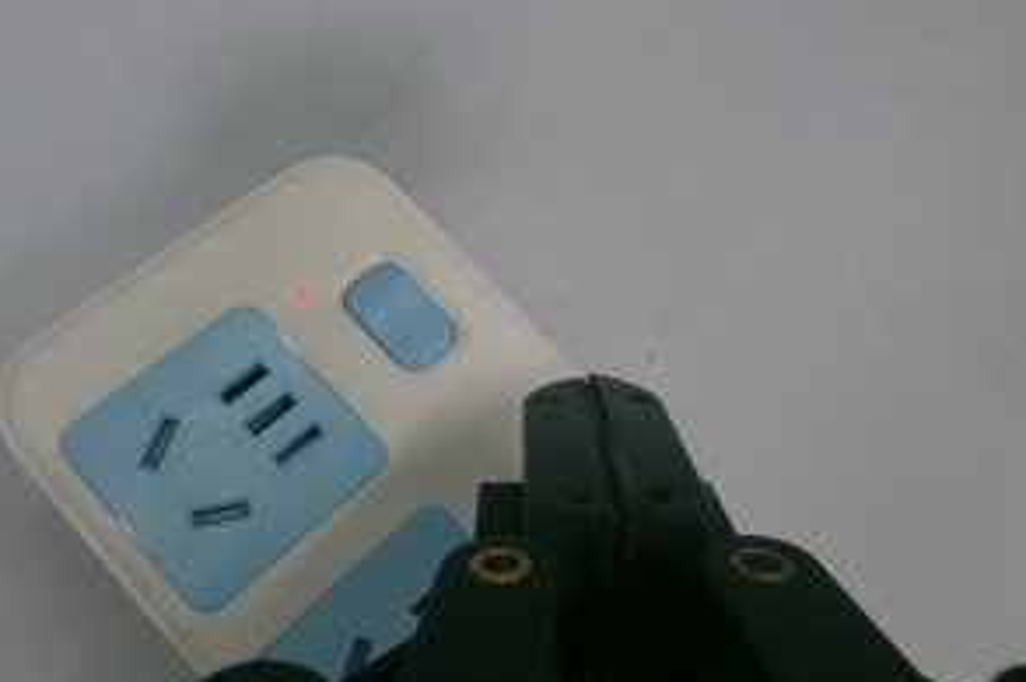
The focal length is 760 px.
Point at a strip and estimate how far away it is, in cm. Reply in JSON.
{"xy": [341, 208], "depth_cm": 12.6}
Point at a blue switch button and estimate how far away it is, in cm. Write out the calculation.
Pixel: (397, 313)
Edges: (365, 276), (438, 356)
Size in pixels = sqrt((438 - 365)^2 + (356 - 276)^2) = 108 px
Actual size: about 1.8 cm
Distance = focal length * actual size / size in pixels = 760 * 1.8 / 108 = 12.7 cm
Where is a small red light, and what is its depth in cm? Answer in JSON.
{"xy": [302, 295], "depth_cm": 11.9}
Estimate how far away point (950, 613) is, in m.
0.148
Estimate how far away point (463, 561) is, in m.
0.072
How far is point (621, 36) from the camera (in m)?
0.184
